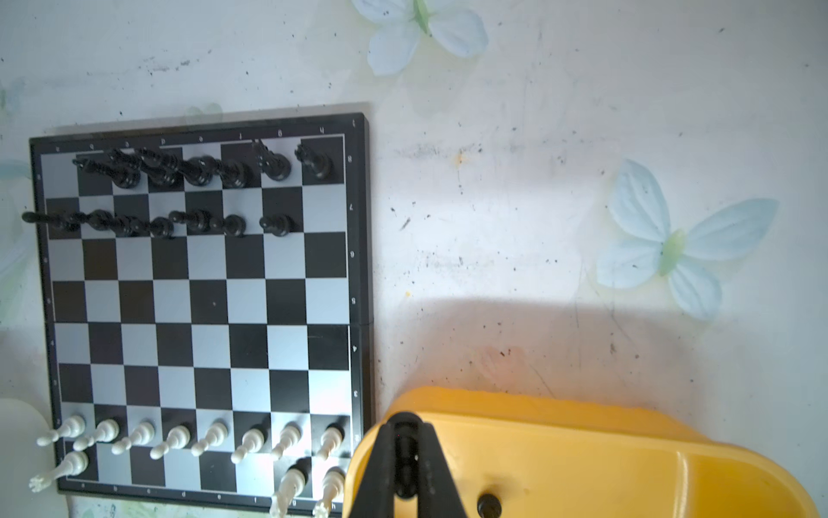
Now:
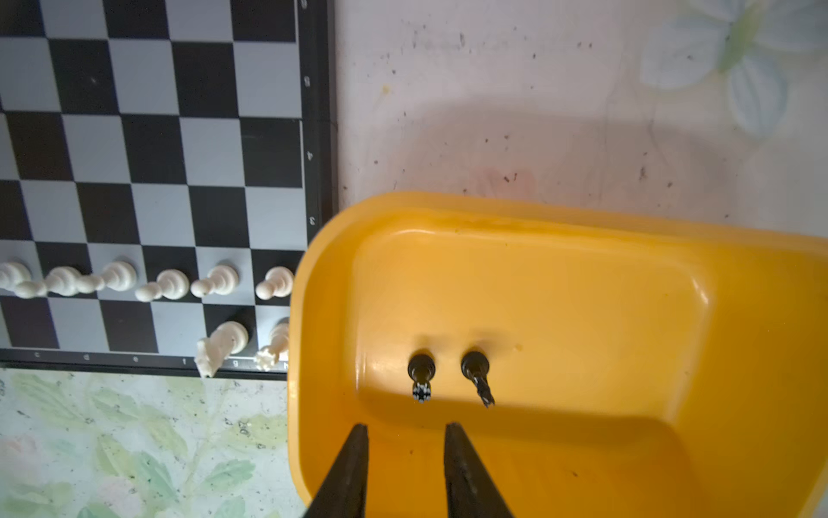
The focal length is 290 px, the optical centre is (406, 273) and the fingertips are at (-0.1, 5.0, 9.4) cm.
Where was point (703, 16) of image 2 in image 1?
[639, 239]
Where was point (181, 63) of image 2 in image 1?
[271, 291]
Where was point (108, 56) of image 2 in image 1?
[225, 289]
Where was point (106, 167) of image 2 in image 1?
[215, 357]
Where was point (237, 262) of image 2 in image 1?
[300, 423]
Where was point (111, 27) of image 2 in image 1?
[228, 272]
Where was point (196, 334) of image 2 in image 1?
[266, 479]
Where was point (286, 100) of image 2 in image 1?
[339, 312]
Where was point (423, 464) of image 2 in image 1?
out of view
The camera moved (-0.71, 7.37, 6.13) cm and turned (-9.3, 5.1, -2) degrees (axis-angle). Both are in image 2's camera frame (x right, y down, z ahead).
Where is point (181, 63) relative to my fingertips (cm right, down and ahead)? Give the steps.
In image 1: (271, 291)
Lens distortion: small, but non-square pixels can throw off triangulation
Depth ~ 14.7 cm
Right of the camera ~ -11.3 cm
Down from the camera ~ -10.0 cm
From the fingertips = (right, down, depth) - fingertips = (-11.3, -10.0, 14.7) - (-0.1, 5.0, 9.4) = (-11.2, -15.0, 5.3) cm
If I closed now, would that point be between the fingertips? no
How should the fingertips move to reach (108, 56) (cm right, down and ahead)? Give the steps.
In image 1: (225, 289)
Lens distortion: small, but non-square pixels can throw off triangulation
Depth ~ 14.7 cm
Right of the camera ~ -15.0 cm
Down from the camera ~ -10.3 cm
From the fingertips = (right, down, depth) - fingertips = (-15.0, -10.3, 14.7) - (-0.1, 5.0, 9.4) = (-14.9, -15.3, 5.3) cm
If I closed now, would that point be between the fingertips? no
